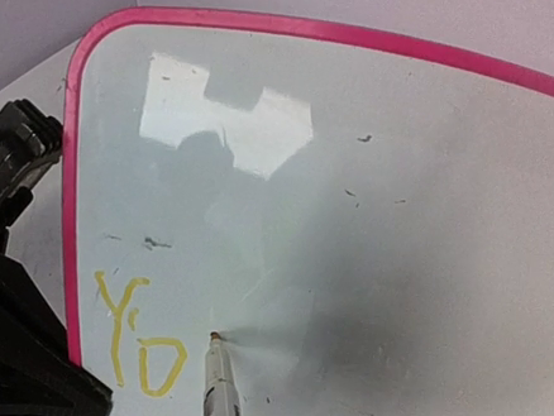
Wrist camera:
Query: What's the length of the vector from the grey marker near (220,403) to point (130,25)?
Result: 4.7 in
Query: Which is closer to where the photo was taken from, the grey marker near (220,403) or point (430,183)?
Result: the grey marker near (220,403)
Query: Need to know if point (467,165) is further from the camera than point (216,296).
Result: no
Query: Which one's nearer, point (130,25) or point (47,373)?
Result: point (130,25)
